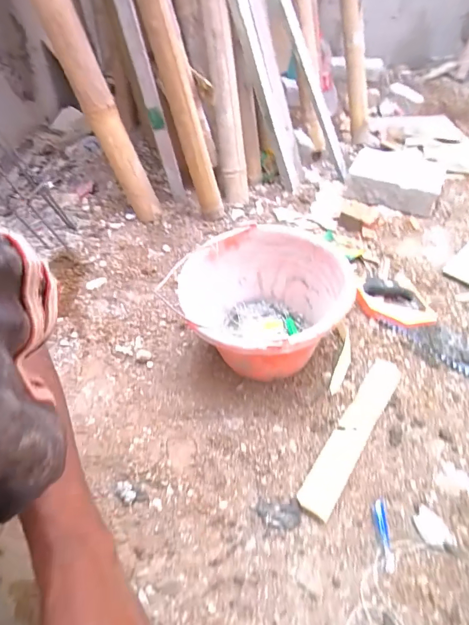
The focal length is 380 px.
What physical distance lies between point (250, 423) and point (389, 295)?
362 mm

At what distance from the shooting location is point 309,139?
107.4cm

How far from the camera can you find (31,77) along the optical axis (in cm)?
120.8

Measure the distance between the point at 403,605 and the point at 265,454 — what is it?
8.22 inches

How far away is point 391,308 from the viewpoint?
2.199 ft

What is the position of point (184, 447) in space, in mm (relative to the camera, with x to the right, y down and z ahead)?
(-67, 183, 510)

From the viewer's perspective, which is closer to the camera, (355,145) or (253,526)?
(253,526)

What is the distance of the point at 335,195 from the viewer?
3.095ft

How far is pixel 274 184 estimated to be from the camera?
1.008 meters

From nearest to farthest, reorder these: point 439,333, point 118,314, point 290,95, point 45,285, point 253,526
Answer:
1. point 45,285
2. point 253,526
3. point 439,333
4. point 118,314
5. point 290,95

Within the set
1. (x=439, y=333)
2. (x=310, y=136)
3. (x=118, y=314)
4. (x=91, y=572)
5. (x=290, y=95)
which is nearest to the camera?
(x=91, y=572)

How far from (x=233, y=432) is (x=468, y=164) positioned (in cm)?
99.9

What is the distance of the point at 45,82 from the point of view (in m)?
1.362

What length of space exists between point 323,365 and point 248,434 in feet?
0.542

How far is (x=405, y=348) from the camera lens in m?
0.619

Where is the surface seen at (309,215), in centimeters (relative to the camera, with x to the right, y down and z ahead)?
(18.4, -24.0, 93.0)

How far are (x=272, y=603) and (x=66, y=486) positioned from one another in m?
0.274

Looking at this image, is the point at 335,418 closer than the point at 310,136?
Yes

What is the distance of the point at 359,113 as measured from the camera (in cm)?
114.6

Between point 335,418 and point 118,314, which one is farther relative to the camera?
point 118,314

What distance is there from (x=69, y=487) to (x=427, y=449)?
44.1 cm

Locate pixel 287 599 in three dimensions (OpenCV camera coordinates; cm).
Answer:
(5.6, 30.4, 39.9)

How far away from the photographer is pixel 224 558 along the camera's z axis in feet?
1.421
